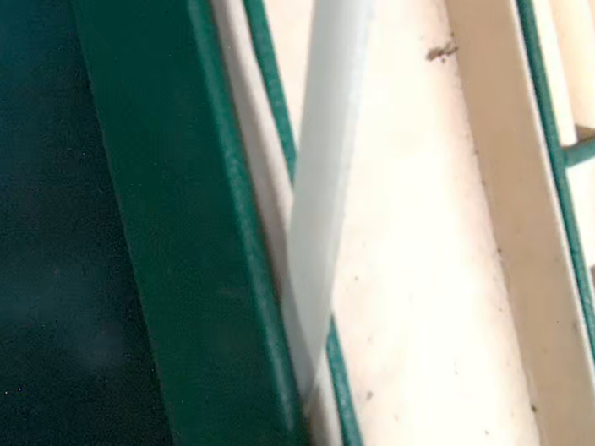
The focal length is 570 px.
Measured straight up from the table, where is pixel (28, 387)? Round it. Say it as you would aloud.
zero inches
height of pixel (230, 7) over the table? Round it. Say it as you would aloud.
three inches
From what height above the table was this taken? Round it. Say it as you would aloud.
five inches
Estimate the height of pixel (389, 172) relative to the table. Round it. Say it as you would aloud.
two inches
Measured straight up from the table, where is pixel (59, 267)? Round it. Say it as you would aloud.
zero inches
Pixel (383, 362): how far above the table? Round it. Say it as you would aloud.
two inches
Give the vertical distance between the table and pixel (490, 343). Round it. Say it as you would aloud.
two inches
